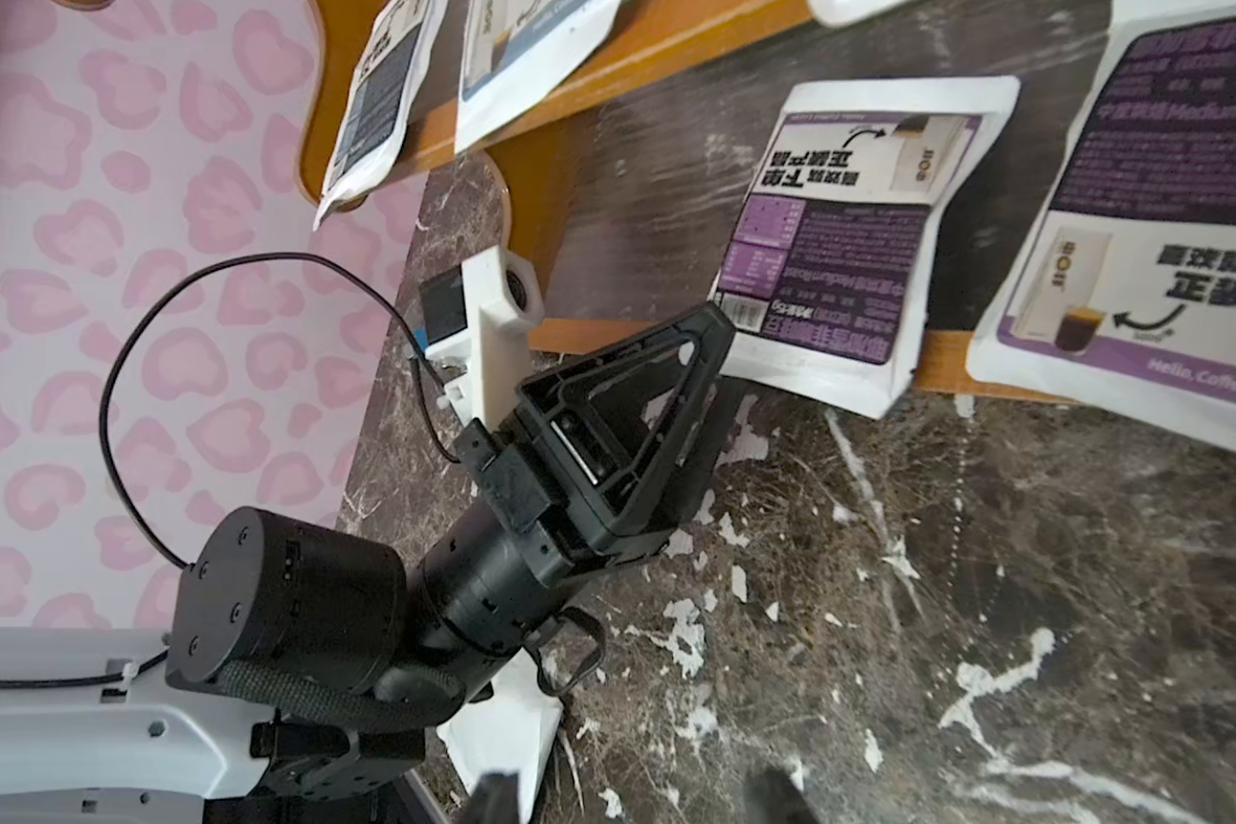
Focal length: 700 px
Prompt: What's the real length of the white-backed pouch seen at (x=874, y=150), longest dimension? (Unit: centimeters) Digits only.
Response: 12.0

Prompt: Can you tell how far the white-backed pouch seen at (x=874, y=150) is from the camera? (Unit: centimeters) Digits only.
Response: 26.7

